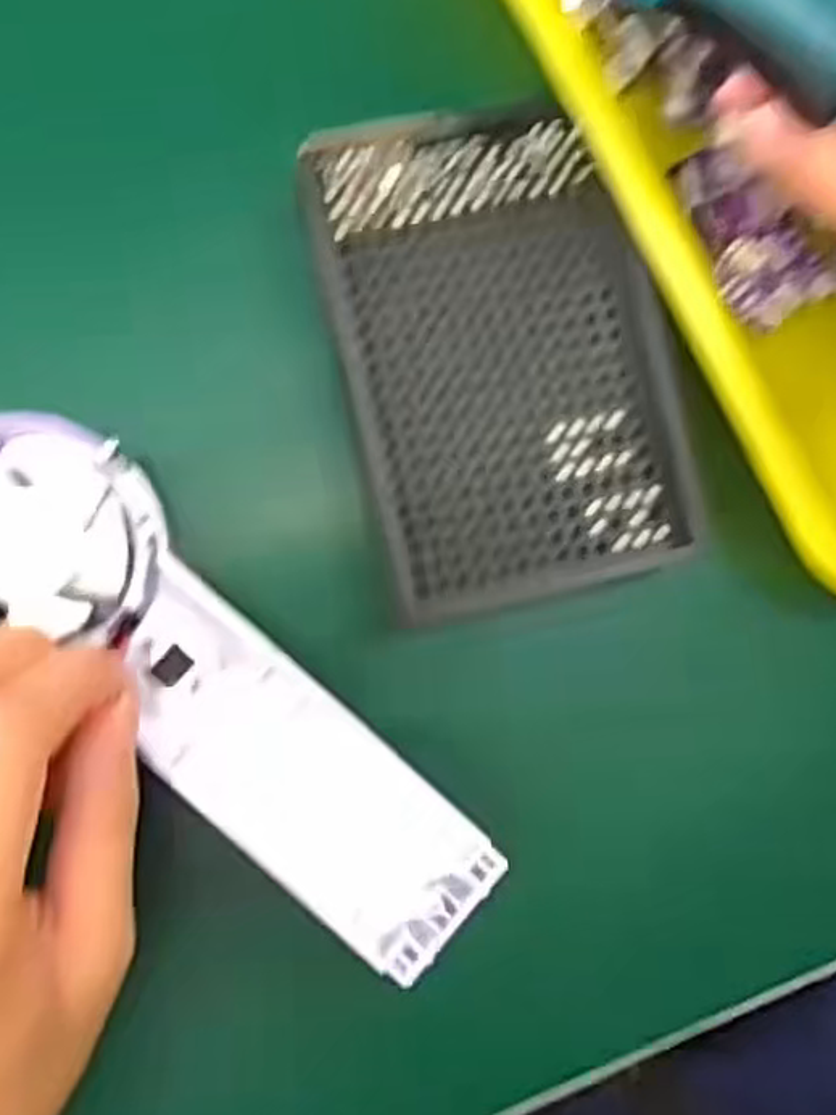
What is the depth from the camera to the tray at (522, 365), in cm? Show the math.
Opposite edges: (447, 113), (559, 595)
True span parallel to the image plane: about 14.2 cm
Span in pixels = sqrt((559 - 447)^2 + (595 - 113)^2) = 495 px
Focal length: about 1060 px
Distance from the camera = focal length * true span / span in pixels = 1060 * 14.2 / 495 = 30.4 cm
